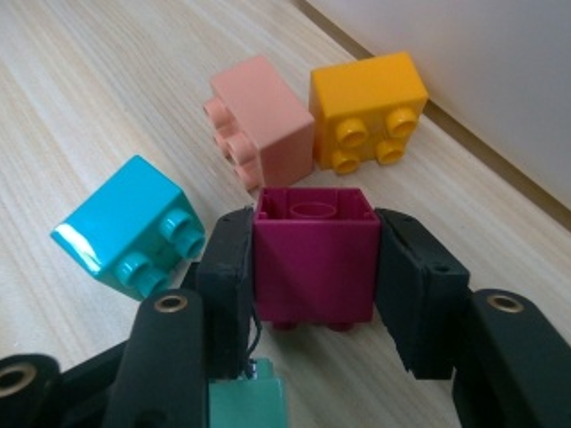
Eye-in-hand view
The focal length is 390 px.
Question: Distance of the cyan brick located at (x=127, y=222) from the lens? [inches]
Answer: The cyan brick located at (x=127, y=222) lies at roughly 4.0 inches from the camera.

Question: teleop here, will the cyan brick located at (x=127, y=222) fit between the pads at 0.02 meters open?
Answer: no

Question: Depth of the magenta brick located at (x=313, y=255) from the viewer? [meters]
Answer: The magenta brick located at (x=313, y=255) is at a depth of 0.091 meters.

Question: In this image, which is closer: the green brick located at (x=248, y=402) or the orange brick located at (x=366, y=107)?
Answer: Comparing the green brick located at (x=248, y=402) and the orange brick located at (x=366, y=107), the smaller distance from the camera belongs to the green brick.

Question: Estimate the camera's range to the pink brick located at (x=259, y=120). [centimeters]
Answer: Measured from the camera, the pink brick located at (x=259, y=120) is 11.2 centimeters away.

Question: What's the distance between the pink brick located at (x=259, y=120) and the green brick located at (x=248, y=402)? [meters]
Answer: Between the pink brick located at (x=259, y=120) and the green brick located at (x=248, y=402), the distance is 0.074 meters.

